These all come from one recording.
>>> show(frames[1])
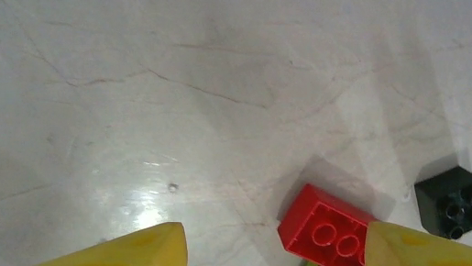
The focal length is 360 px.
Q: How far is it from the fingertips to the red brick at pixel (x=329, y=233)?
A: 0.103 m
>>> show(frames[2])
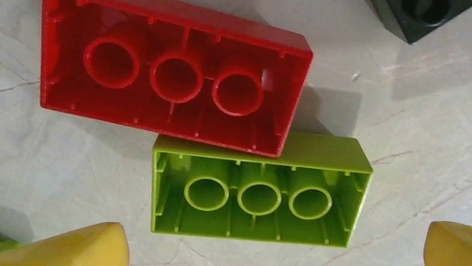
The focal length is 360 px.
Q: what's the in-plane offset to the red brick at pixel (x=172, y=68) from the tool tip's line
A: left by 0.027 m and up by 0.039 m
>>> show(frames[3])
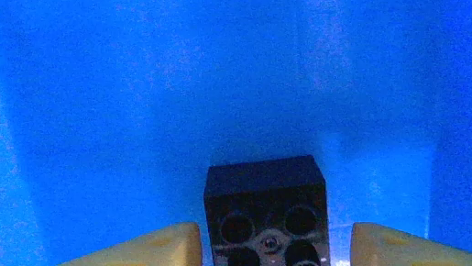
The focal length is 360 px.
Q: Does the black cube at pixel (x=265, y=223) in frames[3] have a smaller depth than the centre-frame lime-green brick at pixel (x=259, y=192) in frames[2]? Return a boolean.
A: true
